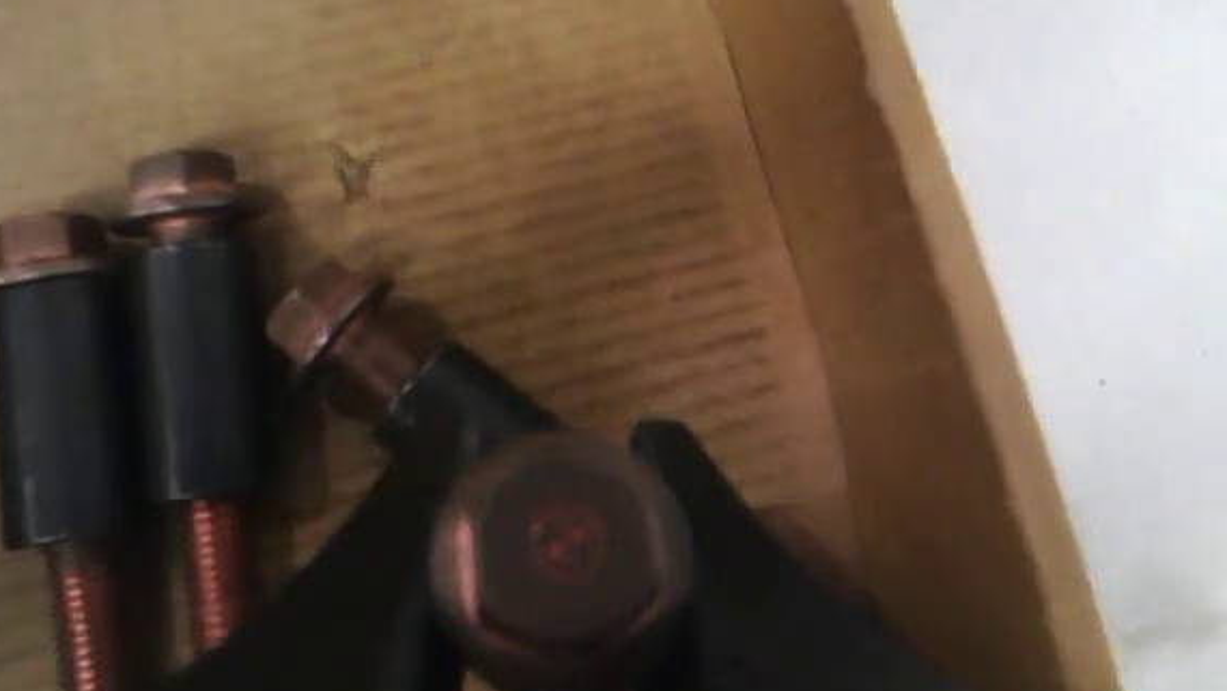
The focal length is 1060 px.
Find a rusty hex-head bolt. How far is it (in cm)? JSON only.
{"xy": [560, 565], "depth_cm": 7.8}
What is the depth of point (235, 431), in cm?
14.2
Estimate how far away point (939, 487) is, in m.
0.13
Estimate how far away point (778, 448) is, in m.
0.16
